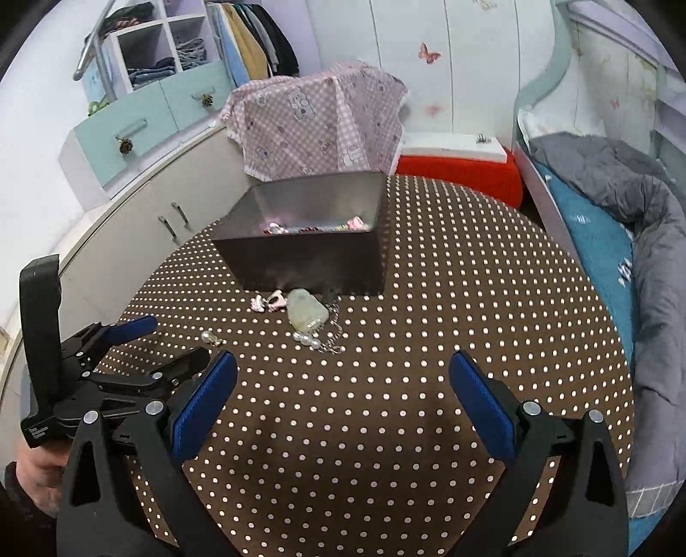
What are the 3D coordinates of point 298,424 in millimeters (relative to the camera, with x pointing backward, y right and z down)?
(-156, -29, 96)

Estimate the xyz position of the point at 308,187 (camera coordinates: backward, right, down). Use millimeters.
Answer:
(-251, -33, -92)

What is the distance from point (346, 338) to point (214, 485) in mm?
152

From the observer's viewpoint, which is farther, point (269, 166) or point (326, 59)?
point (326, 59)

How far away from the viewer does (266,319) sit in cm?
22.2

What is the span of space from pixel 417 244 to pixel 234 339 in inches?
7.46

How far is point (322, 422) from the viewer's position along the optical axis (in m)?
0.15

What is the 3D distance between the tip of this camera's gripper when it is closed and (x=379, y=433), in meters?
0.06

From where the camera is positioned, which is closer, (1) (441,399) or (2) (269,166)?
(1) (441,399)

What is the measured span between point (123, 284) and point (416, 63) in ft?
5.33

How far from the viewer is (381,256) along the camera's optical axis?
19.1 centimetres

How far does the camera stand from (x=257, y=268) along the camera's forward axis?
0.720ft

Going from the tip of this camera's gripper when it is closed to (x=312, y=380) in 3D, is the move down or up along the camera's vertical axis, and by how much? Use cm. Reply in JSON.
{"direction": "down", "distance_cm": 3.4}

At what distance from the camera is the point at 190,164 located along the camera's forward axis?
0.73 meters

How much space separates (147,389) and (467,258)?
26.5 centimetres

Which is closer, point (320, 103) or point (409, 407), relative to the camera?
point (409, 407)

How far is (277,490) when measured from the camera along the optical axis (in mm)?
125

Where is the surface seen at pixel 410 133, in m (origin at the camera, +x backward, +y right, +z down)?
(-1.310, 0.393, -0.831)

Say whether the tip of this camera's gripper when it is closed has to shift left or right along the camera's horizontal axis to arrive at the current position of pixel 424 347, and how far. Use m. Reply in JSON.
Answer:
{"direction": "right", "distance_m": 0.058}

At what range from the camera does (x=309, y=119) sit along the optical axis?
0.80 metres

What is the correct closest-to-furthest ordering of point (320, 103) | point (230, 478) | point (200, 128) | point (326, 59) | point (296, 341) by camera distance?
point (230, 478) → point (296, 341) → point (320, 103) → point (200, 128) → point (326, 59)

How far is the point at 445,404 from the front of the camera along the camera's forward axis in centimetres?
14.7

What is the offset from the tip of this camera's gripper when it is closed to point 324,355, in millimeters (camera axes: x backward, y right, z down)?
(-59, -14, 19)

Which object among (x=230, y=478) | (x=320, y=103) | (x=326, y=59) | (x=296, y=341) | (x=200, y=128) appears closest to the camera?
(x=230, y=478)

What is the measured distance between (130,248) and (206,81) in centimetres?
74.1

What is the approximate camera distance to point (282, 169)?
0.99 meters

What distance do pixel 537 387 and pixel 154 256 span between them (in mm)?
893
